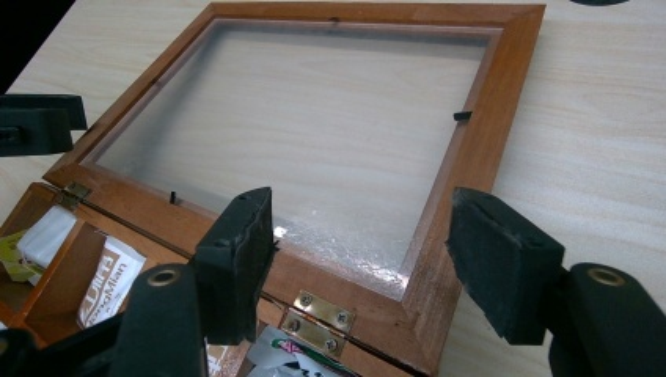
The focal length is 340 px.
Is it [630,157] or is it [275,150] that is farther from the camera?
[275,150]

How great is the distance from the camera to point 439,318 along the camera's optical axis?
114 mm

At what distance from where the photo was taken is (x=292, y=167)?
216mm

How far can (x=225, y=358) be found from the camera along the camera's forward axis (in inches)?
5.06

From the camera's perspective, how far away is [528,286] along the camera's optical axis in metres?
0.066

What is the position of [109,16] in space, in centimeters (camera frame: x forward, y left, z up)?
(38.2, 25.2, 19.4)

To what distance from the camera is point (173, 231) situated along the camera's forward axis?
165 millimetres

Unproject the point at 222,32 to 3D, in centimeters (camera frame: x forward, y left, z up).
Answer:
(29.3, 9.5, 13.5)

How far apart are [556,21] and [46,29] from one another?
593 mm

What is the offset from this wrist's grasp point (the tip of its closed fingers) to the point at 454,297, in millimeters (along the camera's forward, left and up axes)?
(4, -33, -31)

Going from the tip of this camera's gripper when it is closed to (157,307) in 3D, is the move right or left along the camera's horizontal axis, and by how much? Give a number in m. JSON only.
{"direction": "left", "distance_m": 0.038}

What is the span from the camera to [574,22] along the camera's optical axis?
19.1 centimetres

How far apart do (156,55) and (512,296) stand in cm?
35.4

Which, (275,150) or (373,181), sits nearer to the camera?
(373,181)

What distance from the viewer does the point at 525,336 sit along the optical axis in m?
0.069

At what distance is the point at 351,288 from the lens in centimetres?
12.7

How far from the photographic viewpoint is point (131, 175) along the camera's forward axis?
264 mm

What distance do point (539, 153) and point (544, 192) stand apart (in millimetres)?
21

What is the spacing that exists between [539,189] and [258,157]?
164mm

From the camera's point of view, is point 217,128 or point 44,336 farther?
point 217,128

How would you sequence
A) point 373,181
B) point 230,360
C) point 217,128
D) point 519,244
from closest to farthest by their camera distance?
point 519,244
point 230,360
point 373,181
point 217,128

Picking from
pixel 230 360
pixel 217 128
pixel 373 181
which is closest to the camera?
pixel 230 360

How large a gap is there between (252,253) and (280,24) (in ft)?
0.765

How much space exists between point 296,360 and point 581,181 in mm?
150

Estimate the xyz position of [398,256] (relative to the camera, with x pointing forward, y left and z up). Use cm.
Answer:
(17.3, -3.3, -3.5)

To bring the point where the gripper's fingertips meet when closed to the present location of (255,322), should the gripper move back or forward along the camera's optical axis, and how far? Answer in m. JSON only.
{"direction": "back", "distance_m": 0.031}

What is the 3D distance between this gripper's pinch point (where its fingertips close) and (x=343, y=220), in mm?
79
